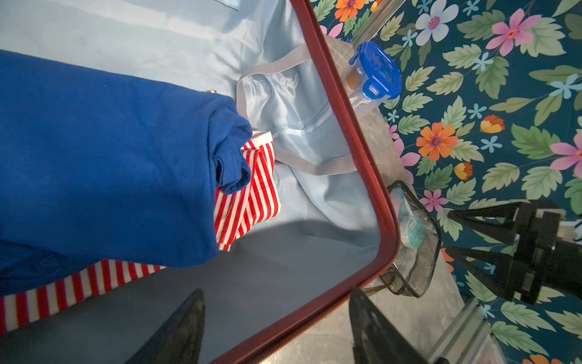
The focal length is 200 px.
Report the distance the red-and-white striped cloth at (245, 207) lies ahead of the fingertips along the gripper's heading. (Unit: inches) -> 5
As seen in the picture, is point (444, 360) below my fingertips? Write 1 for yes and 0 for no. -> 1
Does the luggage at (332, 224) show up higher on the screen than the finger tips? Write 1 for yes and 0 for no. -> 1
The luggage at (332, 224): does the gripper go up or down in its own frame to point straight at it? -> down
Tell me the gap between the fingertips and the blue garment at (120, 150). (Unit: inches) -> 7
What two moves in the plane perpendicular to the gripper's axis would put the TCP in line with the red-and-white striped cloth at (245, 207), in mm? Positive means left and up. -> (+37, -39)
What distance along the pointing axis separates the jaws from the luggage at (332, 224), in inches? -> 7
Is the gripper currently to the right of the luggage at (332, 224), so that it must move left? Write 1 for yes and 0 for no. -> 0
